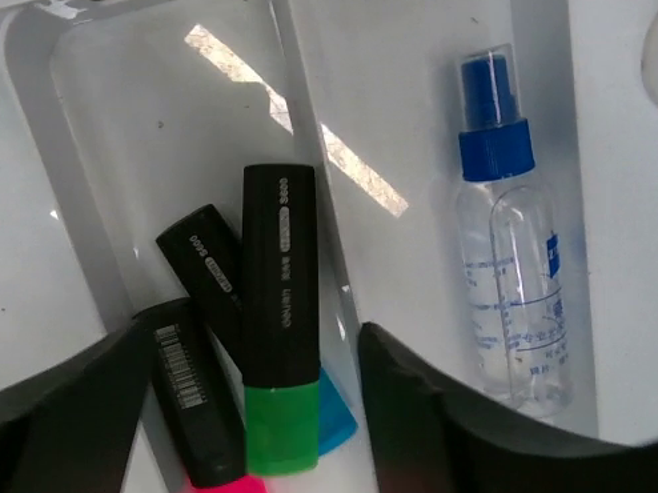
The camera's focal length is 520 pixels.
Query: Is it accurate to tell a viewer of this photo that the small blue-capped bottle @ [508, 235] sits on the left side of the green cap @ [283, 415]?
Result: no
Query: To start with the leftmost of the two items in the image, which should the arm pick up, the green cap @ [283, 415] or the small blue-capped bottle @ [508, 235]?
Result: the green cap
